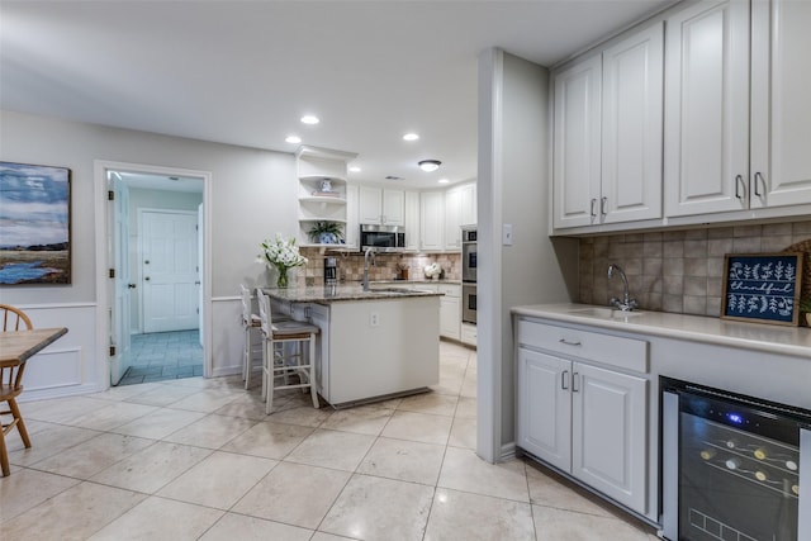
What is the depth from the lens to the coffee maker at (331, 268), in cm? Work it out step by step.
Edges: (330, 256), (331, 284)
Physical size across the line of sight ≈ 36.3 cm
Size in the image = √((331 − 330)² + (284 − 256)²) = 28 px
Focal length ≈ 370 px
Depth = focal length × physical size / size in the image = 370 × 36.3 / 28 = 479.7 cm
